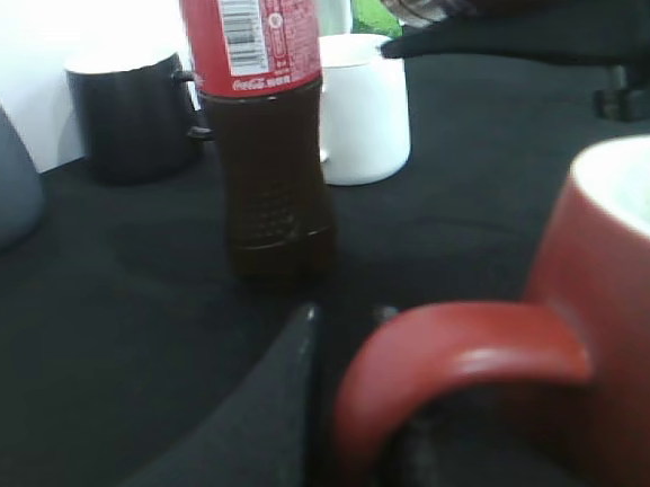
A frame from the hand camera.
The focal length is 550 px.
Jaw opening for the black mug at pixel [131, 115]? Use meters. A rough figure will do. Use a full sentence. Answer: The real width of the black mug at pixel [131, 115] is roughly 0.08m.
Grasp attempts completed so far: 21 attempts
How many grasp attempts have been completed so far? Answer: 21 attempts have been completed so far.
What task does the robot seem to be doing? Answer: Grasping a mug
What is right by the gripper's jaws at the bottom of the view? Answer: A red handle
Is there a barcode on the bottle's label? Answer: Yes, there is
